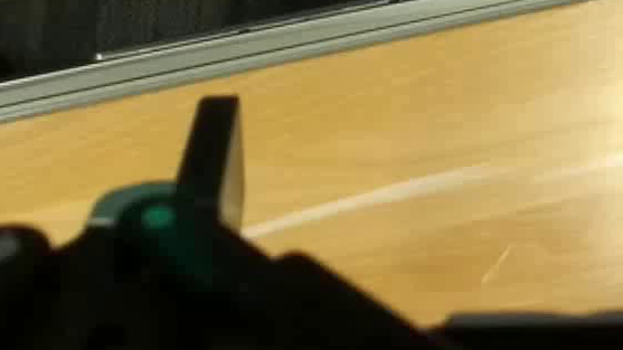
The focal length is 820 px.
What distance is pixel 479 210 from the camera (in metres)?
0.312

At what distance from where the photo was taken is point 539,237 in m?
0.318

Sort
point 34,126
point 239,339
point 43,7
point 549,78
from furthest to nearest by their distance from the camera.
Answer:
1. point 43,7
2. point 549,78
3. point 34,126
4. point 239,339

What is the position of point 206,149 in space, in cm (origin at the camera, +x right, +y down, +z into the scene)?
(-1.6, -0.4, 12.7)

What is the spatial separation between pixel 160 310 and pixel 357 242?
7.83 inches

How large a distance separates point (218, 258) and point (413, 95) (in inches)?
8.30

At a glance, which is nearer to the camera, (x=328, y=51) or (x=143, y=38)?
(x=328, y=51)

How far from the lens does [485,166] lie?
31.0 cm

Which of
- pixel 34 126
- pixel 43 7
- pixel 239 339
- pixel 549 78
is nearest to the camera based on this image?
pixel 239 339

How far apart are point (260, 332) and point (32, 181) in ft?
0.704

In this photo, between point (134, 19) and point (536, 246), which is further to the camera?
point (134, 19)

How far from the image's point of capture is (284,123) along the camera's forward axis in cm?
29.4

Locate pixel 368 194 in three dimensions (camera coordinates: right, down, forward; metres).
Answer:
(0.021, 0.007, 0.304)

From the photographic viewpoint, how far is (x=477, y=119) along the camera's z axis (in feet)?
1.005

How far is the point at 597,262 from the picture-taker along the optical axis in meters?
0.325

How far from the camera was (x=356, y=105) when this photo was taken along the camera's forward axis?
0.976 ft

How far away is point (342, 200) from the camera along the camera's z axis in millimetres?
303

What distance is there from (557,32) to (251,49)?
0.116m

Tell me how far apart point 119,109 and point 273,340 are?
211 mm

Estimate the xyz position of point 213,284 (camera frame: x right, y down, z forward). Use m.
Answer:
(-0.011, 0.012, 0.095)

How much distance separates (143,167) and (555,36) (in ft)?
0.524

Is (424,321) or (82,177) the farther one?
(424,321)

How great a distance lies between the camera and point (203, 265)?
0.323 ft
